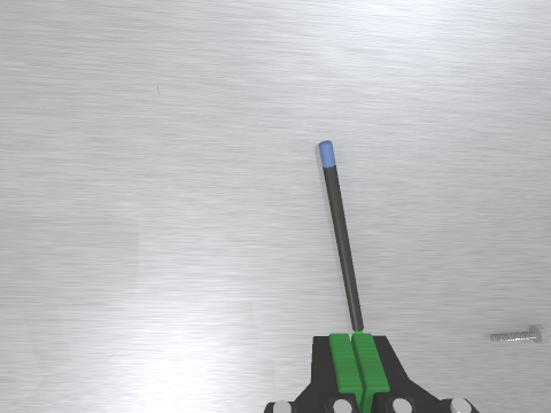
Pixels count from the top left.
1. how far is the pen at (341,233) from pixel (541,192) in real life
Approx. 5.1 inches.
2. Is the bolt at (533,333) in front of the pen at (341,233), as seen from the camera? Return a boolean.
False
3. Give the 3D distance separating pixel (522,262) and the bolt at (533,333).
Approx. 2.1 inches.
